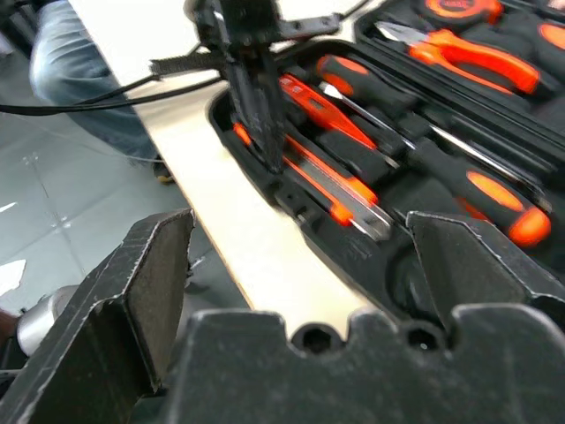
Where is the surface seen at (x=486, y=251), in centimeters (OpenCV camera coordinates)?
(4.1, 0.8, 6.8)

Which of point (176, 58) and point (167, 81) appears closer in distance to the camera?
point (176, 58)

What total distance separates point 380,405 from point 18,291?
1320 mm

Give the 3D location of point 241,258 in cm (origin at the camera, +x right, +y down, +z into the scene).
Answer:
(-2.4, 3.0, 21.8)

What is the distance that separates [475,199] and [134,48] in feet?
1.26

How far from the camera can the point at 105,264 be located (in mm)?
66

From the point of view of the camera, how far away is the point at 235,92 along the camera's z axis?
0.24 m

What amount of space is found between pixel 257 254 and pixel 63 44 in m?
0.81

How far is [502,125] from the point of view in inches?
8.45

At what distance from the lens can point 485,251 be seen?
68mm

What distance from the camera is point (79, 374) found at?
0.177 ft

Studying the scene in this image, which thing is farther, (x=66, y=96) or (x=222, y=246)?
(x=66, y=96)

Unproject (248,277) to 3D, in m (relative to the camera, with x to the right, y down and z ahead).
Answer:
(-0.019, 0.041, 0.210)

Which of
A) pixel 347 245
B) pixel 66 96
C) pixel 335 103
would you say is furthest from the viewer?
pixel 66 96

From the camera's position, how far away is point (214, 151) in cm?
27.5

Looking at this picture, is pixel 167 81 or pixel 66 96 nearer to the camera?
pixel 167 81

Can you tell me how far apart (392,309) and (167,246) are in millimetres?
122

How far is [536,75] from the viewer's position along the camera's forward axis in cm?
23.9

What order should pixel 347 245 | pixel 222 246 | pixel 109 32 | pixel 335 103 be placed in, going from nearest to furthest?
1. pixel 347 245
2. pixel 222 246
3. pixel 335 103
4. pixel 109 32

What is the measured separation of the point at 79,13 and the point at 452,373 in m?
0.60

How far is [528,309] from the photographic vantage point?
0.05 m

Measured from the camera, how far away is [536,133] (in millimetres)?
208

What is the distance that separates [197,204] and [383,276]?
13.7 centimetres
